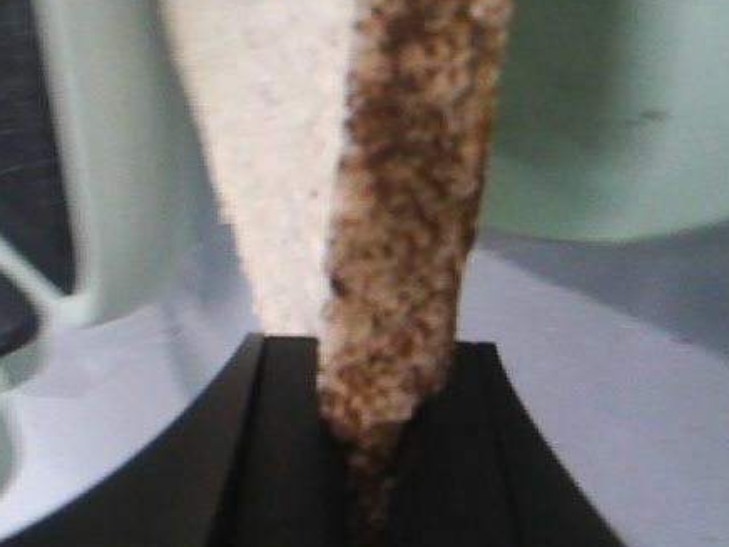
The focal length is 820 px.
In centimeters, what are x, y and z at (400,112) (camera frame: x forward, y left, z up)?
(8.0, -0.4, 1.6)

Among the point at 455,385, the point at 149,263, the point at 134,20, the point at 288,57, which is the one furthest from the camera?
the point at 149,263

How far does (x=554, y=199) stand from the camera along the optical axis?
0.17 meters

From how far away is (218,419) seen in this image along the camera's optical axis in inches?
3.67

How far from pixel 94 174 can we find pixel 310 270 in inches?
3.50

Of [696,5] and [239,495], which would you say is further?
[696,5]

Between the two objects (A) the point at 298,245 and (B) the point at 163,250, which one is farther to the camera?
(B) the point at 163,250

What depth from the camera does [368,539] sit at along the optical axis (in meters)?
0.10

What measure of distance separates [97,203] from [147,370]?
0.523ft

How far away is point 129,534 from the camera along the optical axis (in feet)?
0.24

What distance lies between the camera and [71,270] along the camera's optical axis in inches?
9.29

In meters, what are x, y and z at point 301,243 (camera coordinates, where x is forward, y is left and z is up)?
(0.161, 0.012, 0.006)

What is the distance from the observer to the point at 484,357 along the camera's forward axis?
4.25 inches

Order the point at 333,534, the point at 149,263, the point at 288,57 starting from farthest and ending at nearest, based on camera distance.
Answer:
the point at 149,263
the point at 288,57
the point at 333,534

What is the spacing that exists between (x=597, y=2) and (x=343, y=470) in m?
0.10

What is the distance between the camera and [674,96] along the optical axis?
13.9 centimetres

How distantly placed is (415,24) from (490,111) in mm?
12

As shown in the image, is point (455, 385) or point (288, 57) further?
point (288, 57)

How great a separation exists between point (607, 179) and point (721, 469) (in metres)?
0.06

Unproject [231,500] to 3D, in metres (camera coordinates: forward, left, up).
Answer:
(0.082, 0.013, -0.022)

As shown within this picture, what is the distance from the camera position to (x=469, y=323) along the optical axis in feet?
0.66

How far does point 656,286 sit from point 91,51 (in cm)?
14.6

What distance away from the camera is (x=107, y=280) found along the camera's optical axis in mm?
234
